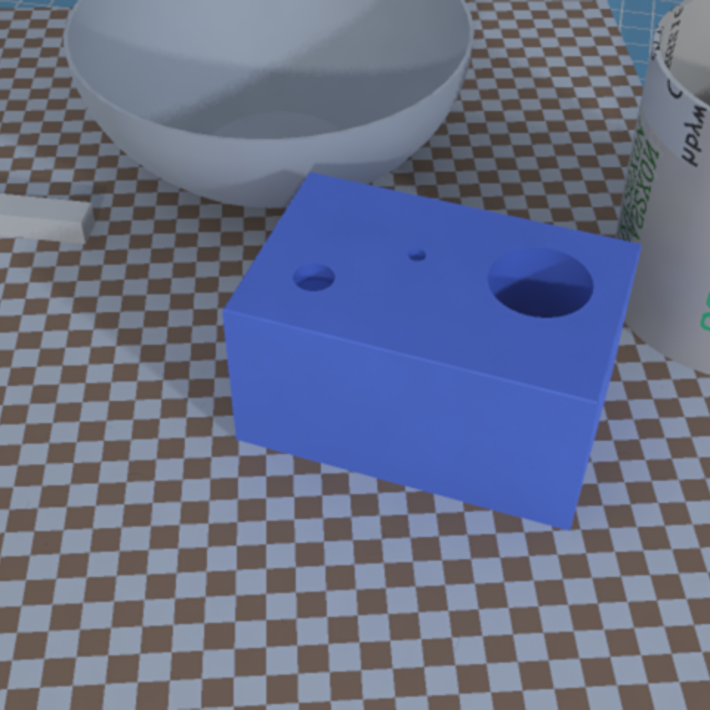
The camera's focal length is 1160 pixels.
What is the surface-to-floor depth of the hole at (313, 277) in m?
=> 0.007
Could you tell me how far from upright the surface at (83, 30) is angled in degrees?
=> 9
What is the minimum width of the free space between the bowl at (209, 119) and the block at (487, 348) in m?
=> 0.010
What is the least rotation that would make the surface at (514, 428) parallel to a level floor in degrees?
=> 90
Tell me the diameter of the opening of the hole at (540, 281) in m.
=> 0.032
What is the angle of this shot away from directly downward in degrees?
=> 45
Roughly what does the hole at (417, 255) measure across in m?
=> 0.006
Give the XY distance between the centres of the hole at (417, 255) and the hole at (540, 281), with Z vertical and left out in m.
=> 0.039
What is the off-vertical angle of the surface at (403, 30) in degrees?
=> 32
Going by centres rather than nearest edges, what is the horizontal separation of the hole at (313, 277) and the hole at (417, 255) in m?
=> 0.034
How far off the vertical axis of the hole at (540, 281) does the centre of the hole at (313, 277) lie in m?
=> 0.069
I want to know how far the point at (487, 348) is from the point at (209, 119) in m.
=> 0.224
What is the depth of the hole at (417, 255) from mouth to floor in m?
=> 0.003
